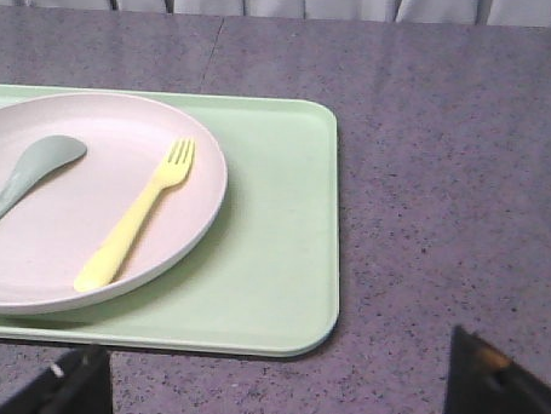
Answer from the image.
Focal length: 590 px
Is the camera closer to the surface at 356,17 than to the surface at 304,316?
Answer:
No
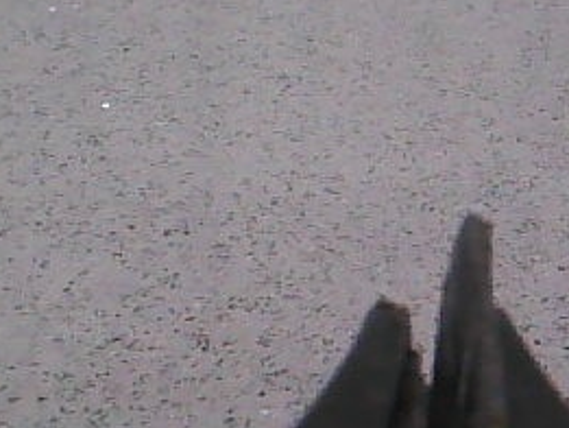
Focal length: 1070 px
Is the camera closer to the surface at 92,20 than to the surface at 81,158?
Answer:
No
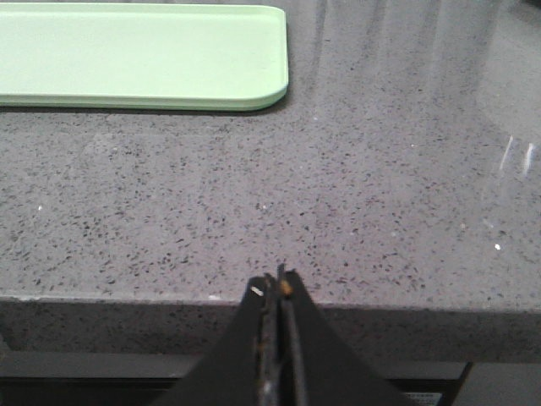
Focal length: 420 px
Is the camera closer to the surface at 221,36 than to the surface at 179,256?
Answer:
No
